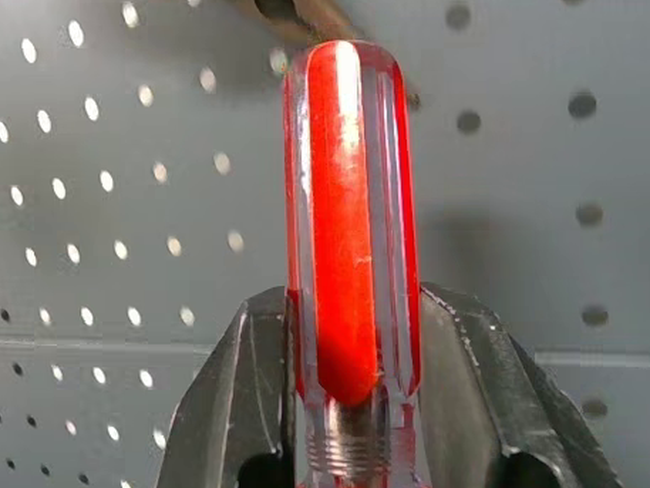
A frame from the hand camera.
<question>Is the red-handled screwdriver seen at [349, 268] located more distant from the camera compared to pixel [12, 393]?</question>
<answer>no</answer>
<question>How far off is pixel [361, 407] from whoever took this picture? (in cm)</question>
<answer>It's roughly 8.9 cm from the lens.</answer>
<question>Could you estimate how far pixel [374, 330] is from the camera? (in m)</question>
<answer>Pixel [374, 330] sits about 0.089 m away.</answer>
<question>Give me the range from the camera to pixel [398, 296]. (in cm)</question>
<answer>Close to 9.1 cm.</answer>
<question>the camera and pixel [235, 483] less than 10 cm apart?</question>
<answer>yes</answer>
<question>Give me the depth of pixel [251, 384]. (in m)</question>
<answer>It's 0.072 m away.</answer>
